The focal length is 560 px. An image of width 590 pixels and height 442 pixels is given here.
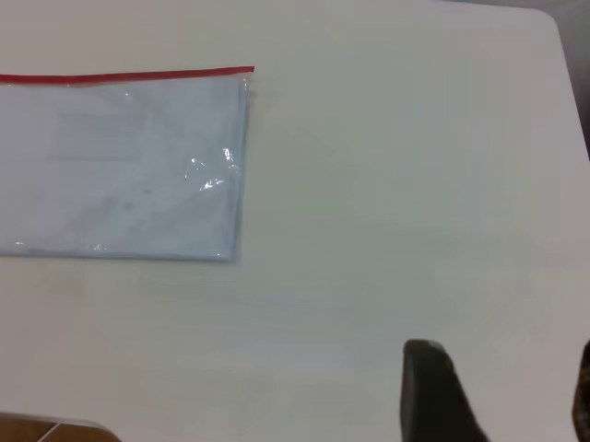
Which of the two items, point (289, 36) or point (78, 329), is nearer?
point (78, 329)

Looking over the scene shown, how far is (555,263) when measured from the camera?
52.8 centimetres

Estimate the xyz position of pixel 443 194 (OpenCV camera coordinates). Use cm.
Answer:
(15.5, -3.1, 56.6)

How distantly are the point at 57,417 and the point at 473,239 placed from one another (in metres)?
0.398

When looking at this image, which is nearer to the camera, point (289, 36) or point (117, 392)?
point (117, 392)

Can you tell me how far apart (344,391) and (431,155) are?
0.880ft

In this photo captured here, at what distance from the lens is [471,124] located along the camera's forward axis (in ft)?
2.013

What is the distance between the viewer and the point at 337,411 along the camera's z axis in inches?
17.96

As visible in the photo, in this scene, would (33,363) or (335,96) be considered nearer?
(33,363)

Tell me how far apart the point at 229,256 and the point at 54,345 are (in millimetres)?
168

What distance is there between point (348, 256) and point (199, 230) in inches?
5.75

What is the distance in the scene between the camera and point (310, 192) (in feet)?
1.857

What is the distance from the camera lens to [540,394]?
465mm

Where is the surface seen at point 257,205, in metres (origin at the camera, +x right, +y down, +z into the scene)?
(-0.032, -0.020, 0.558)

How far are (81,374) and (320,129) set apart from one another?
1.107 feet

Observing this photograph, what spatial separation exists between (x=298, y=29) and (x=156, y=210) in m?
0.298

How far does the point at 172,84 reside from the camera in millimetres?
639

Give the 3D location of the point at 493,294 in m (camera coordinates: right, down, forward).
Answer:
(0.184, 0.062, 0.511)

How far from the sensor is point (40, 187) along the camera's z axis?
56.8 centimetres

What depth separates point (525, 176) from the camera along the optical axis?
0.579 metres

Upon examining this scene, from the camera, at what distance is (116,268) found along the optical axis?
0.525 meters
